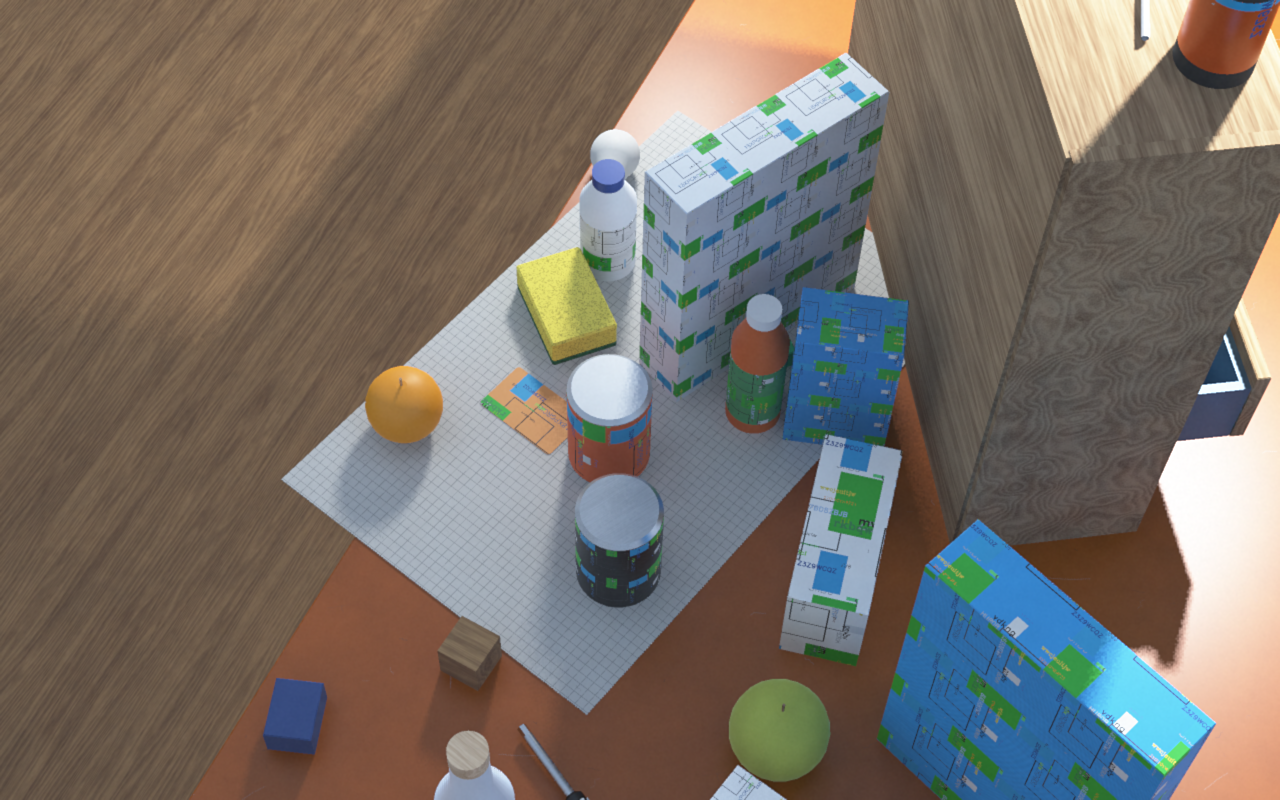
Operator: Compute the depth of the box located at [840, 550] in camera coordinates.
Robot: 1.68 m.
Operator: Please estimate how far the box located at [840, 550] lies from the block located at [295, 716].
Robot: 0.47 m.
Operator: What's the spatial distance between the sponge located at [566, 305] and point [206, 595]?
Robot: 0.95 m.
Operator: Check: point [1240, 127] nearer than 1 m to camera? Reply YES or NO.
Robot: NO.
